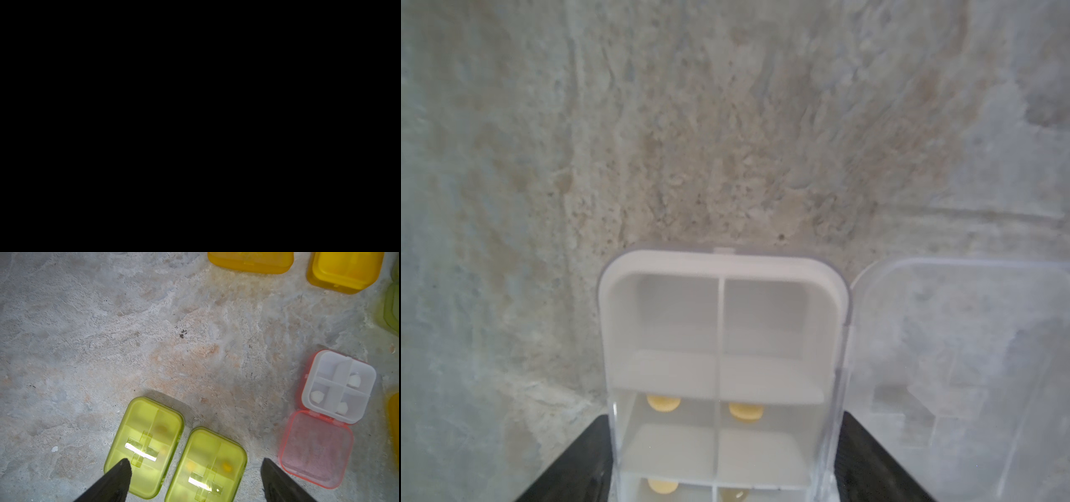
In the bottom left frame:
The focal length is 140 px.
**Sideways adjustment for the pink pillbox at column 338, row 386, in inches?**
6.5 in to the right, approximately.

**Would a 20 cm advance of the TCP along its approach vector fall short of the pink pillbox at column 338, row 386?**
No.

